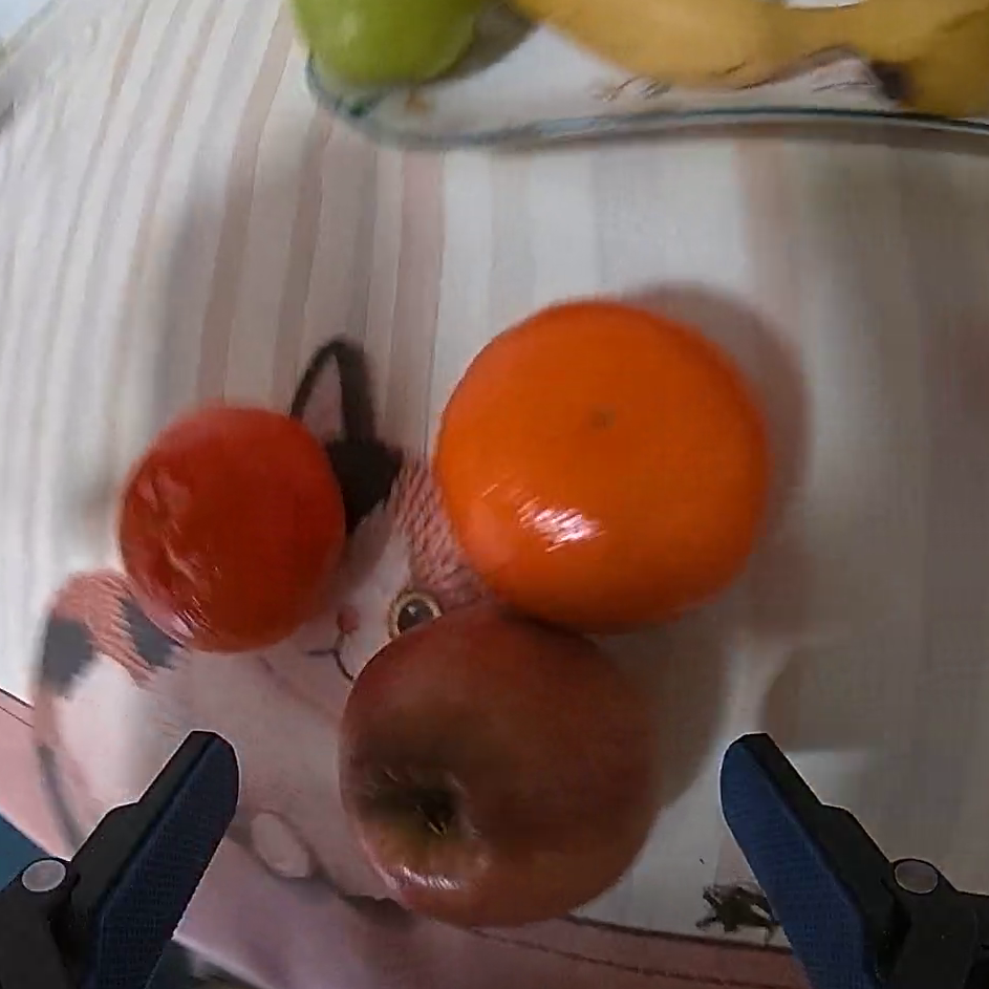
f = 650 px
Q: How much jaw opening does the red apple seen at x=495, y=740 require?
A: 5.7 cm
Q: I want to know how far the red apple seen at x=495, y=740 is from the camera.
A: 10.0 cm
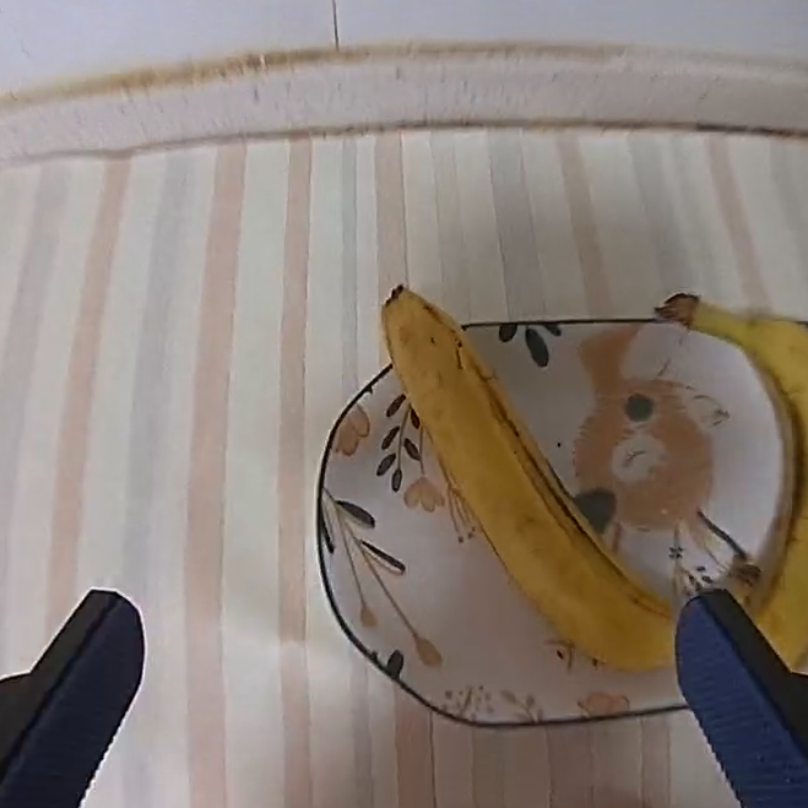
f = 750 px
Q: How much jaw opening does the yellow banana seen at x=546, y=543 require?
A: 3.3 cm
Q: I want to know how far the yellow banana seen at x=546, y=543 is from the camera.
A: 25.6 cm
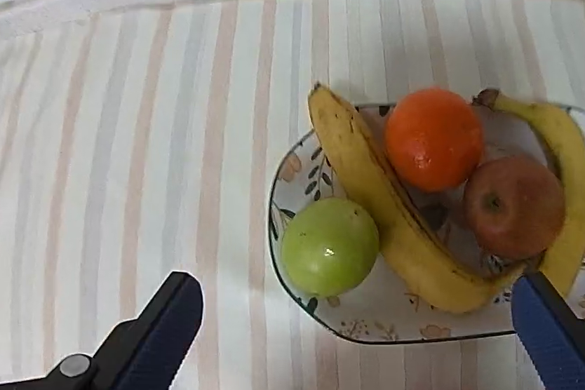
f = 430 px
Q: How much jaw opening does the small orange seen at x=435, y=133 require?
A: 6.1 cm
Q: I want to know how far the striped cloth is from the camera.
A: 31.1 cm
